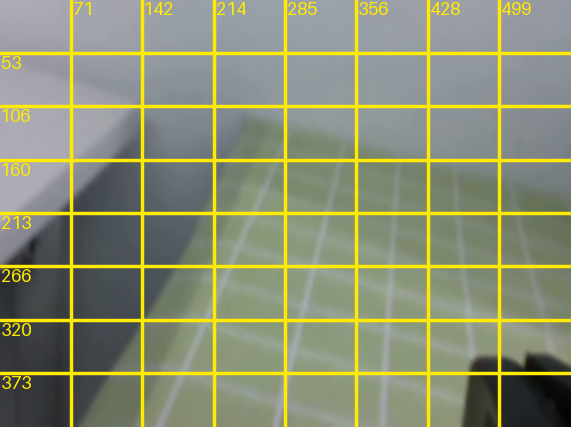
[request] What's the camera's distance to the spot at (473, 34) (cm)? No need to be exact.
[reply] I'd estimate 53 cm.
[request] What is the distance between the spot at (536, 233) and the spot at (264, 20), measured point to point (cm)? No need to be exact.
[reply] approx 27 cm
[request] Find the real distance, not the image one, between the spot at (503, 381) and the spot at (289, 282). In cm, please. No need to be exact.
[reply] My estimate is 29 cm.
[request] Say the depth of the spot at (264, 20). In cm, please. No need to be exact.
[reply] Approximately 55 cm.
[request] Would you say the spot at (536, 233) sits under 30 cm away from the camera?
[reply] no
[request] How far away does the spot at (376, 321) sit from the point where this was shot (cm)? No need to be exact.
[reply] 38 cm from the camera.
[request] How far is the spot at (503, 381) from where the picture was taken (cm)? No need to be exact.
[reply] Estimated at 10 cm.
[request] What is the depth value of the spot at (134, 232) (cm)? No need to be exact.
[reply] The spot at (134, 232) sits about 68 cm away.
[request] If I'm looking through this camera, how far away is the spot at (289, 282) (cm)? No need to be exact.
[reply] 39 cm.
